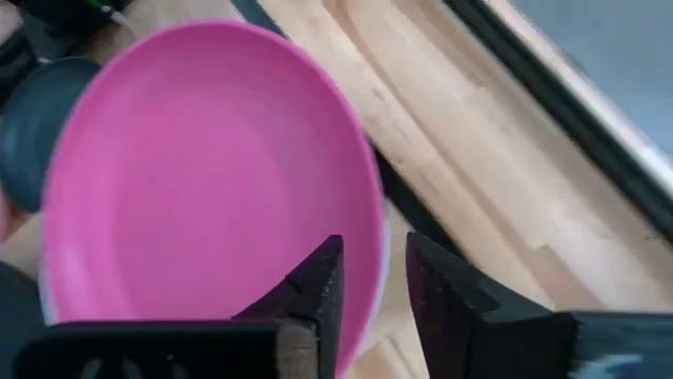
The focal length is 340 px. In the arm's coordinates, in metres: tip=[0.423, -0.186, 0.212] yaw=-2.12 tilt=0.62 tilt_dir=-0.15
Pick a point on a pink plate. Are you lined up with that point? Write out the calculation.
Pink plate: at (213, 168)
Where the gripper would land if lowered straight down: (417, 257)
Gap right in the image ~ -0.103 m
Gap up in the image ~ 0.048 m
Image right, in the arm's axes = (cos(yaw), sin(yaw)) = (cos(-2.12), sin(-2.12)) = (-0.522, -0.853)
Image up, in the arm's axes = (-sin(yaw), cos(yaw)) = (0.853, -0.522)
Move = gap right * image right + gap up * image up = -0.103 * (-0.522, -0.853) + 0.048 * (0.853, -0.522) = (0.095, 0.063) m
Target = tip + move = (0.423, -0.186) + (0.095, 0.063) = (0.518, -0.123) m
Distance to move = sqrt(0.095**2 + 0.063**2) = 0.114 m
Lined up (within 0.02 m)? 0.114 >= 0.02, so no
